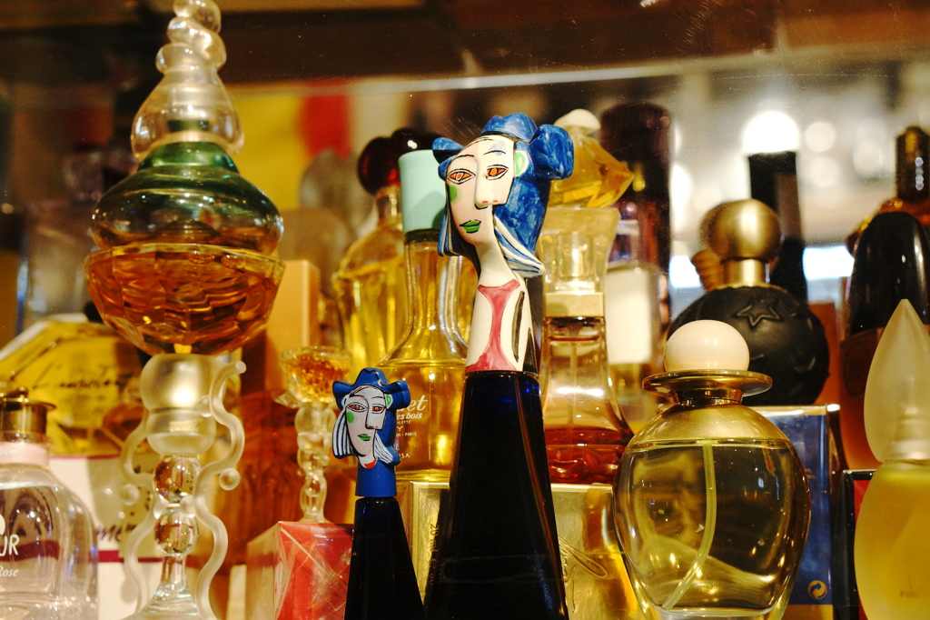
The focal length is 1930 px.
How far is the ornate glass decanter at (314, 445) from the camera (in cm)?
62.0
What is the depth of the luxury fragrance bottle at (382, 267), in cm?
68.5
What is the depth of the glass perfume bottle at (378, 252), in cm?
68.5
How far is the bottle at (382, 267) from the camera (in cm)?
68.5
